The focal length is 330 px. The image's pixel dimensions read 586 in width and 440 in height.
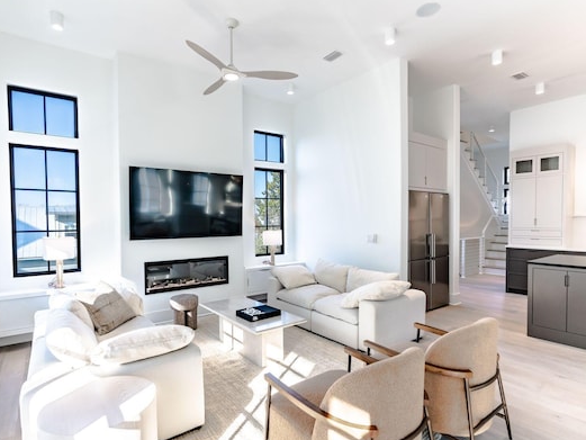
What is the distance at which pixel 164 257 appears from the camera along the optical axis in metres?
4.80

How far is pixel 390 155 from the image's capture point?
486 cm

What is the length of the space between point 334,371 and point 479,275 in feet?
25.6

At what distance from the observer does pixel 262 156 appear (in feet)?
20.8

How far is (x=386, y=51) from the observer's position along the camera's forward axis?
14.7 ft

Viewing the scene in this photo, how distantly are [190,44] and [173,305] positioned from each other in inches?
119

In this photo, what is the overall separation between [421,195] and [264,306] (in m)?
2.98

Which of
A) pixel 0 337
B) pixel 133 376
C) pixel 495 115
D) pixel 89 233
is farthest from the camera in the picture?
pixel 495 115

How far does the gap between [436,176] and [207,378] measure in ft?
15.2

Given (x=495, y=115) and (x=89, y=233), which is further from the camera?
(x=495, y=115)

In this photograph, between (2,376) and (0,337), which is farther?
(0,337)

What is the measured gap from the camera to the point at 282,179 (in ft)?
21.6

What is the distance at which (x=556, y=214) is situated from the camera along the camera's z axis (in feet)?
21.0

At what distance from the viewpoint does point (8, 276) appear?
3.91m

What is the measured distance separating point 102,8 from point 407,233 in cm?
461

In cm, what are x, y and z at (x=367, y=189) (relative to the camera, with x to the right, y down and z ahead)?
(114, -47, 521)

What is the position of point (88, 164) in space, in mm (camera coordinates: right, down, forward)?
(-2794, -749, 4430)

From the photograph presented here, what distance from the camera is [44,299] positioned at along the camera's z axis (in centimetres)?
387

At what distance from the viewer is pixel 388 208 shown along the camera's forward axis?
4.90 metres

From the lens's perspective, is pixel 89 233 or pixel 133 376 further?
pixel 89 233

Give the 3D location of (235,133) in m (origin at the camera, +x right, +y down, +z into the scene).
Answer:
(-0.96, -1.43, 5.50)

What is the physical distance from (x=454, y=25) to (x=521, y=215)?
4546mm

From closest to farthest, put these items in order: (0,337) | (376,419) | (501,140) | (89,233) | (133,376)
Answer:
(376,419) → (133,376) → (0,337) → (89,233) → (501,140)
